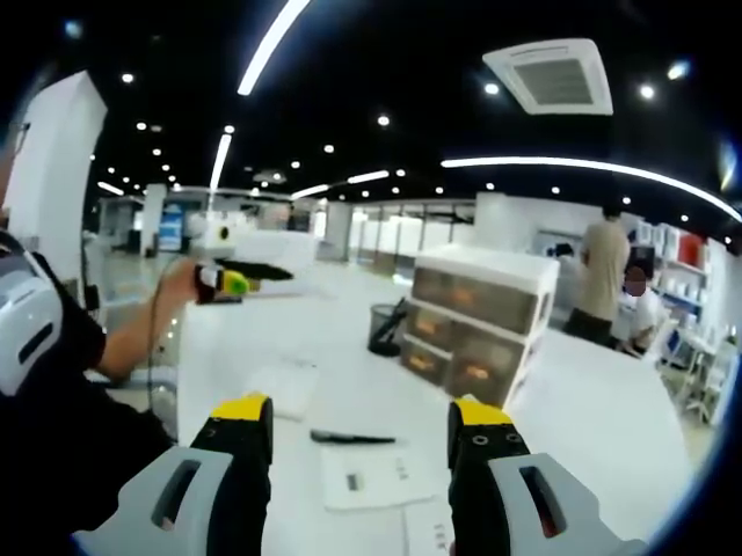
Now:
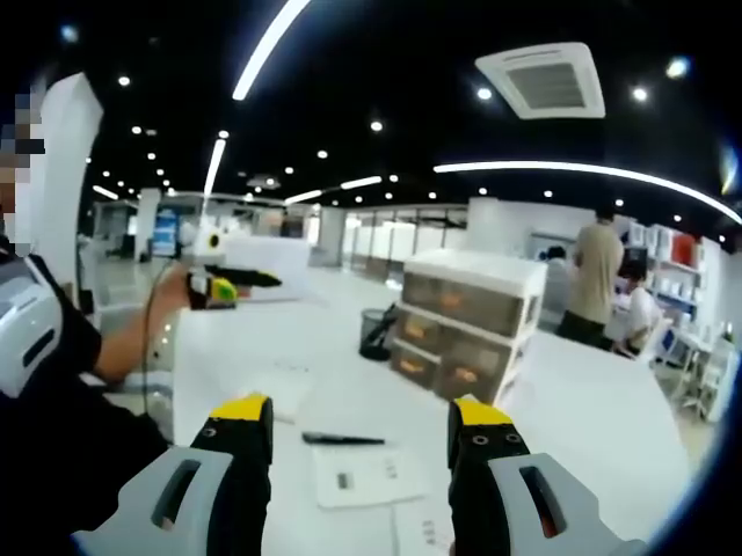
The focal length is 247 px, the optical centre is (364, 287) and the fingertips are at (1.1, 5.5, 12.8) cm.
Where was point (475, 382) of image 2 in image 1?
[487, 380]
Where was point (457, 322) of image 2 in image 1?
[469, 318]
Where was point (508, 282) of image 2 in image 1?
[521, 278]
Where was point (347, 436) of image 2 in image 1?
[356, 435]
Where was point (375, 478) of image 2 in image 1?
[385, 479]
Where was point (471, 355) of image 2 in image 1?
[483, 352]
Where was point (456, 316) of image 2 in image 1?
[468, 312]
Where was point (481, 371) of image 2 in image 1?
[493, 368]
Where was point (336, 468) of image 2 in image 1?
[346, 468]
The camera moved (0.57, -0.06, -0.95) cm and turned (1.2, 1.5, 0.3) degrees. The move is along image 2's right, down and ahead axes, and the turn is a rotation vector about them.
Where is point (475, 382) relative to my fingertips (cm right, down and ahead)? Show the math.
Match in image 1: (487, 380)
Lens distortion: too large to triangulate
Depth by eye ~ 32.1 cm
Right of the camera ~ 16.6 cm
Down from the camera ~ 14.3 cm
Offset = (right, down, depth) - fingertips = (16.6, 14.3, 32.1) - (1.1, 5.5, 12.8) = (15.5, 8.8, 19.3) cm
Would the fingertips close on that exact spot? no
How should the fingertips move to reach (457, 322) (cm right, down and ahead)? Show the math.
Match in image 1: (469, 318)
Lens distortion: small
Without the rotation = (469, 318) rotated by (-1.2, -1.5, -0.3) degrees = (462, 322)
Disparity in x = 462 - 457 = 5 px, too small to triangulate
Depth by eye ~ 34.8 cm
Right of the camera ~ 13.9 cm
Down from the camera ~ 5.3 cm
Offset = (right, down, depth) - fingertips = (13.9, 5.3, 34.8) - (1.1, 5.5, 12.8) = (12.8, -0.2, 22.0) cm
Would the fingertips close on that exact spot? no
